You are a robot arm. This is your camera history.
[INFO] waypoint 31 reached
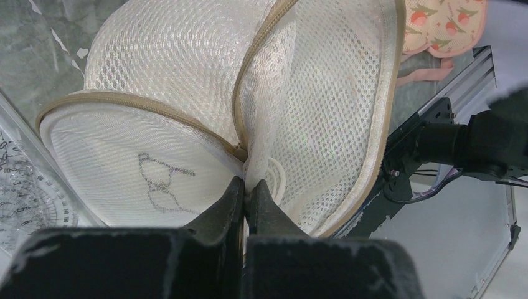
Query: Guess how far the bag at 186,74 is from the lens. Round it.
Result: About 15 cm.
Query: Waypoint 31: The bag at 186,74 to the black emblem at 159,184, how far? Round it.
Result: About 7 cm.
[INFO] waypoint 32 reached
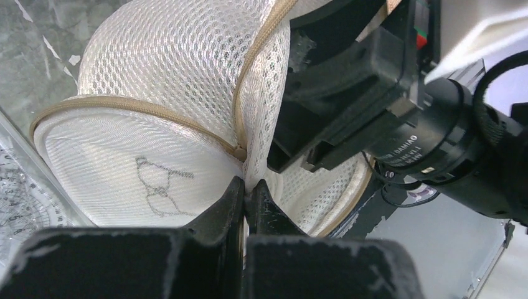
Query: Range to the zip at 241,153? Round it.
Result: About 15 cm.
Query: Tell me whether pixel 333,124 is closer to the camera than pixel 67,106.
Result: Yes.
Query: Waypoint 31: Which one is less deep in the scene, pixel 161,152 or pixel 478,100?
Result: Pixel 161,152.
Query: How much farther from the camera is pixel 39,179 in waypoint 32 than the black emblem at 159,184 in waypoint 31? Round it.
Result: 3 cm.
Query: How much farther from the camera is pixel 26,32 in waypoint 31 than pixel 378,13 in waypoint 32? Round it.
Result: 5 cm.
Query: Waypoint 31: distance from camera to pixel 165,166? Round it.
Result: About 17 cm.
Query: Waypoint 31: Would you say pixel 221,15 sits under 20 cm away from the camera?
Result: Yes.
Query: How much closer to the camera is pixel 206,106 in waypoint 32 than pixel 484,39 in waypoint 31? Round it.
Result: 39 cm.
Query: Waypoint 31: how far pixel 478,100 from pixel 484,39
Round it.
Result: About 12 cm.
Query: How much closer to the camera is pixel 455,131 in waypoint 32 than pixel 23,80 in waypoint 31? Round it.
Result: 6 cm.
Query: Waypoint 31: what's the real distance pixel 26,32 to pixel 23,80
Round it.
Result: About 3 cm.
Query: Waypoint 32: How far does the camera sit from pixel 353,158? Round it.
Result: About 21 cm.
